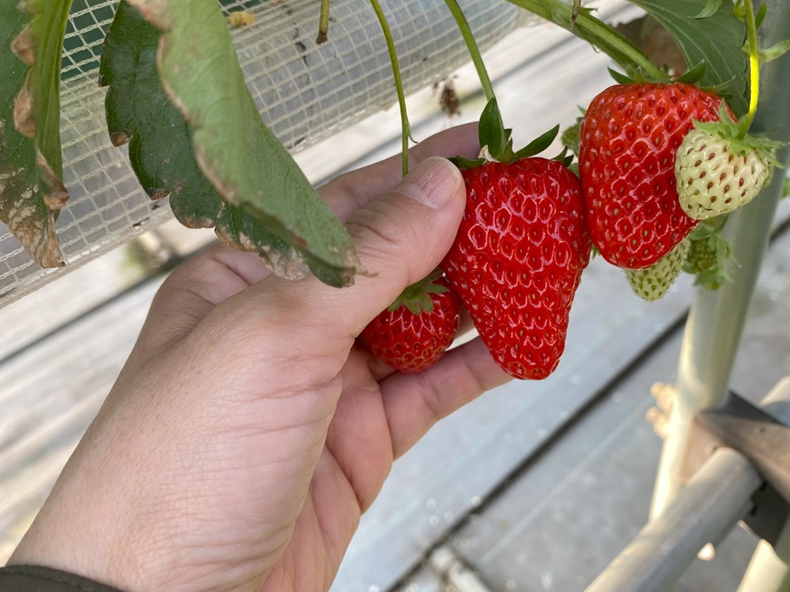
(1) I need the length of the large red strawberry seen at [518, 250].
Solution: It comes to about 69 millimetres.
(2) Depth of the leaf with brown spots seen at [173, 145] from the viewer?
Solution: The leaf with brown spots seen at [173, 145] sits about 239 millimetres away.
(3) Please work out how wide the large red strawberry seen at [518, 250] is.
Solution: I'd put it at 36 millimetres.
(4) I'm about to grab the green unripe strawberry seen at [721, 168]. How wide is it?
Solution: Approximately 22 millimetres.
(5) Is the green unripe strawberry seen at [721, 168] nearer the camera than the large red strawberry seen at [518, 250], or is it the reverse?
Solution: The green unripe strawberry is closer to the camera.
